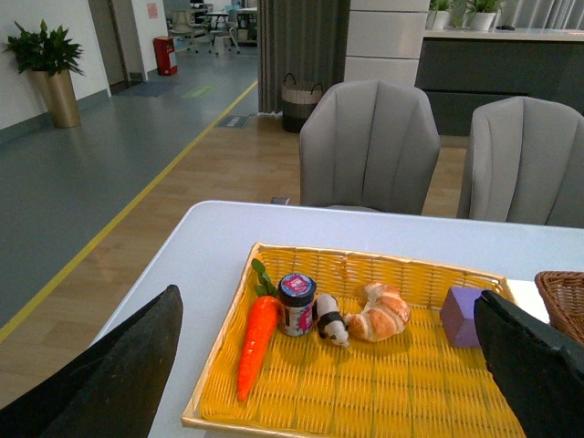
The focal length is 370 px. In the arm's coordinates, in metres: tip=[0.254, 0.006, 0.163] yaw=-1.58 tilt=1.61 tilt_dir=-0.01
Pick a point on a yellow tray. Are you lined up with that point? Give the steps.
Yellow tray: pixel (384, 402)
Where the gripper would land if it went straight down: below the image
Gap right in the image ≈ 0.109 m
Gap up in the image ≈ 0.195 m
Image right, in the arm's axes = (cos(yaw), sin(yaw)) = (cos(-1.58), sin(-1.58)) = (-0.009, -1.000)
Image up, in the arm's axes = (-sin(yaw), cos(yaw)) = (1.000, -0.009)
Move = gap right · image right + gap up · image up = 0.109 · (-0.009, -1.000) + 0.195 · (1.000, -0.009) = (0.194, -0.111) m
Goal = tip + move = (0.254, 0.006) + (0.194, -0.111) = (0.448, -0.105) m
Length of the move = √(0.194² + (-0.111)²) = 0.224 m
Lined up (within 0.02 m)? 0.224 ≥ 0.02, so no
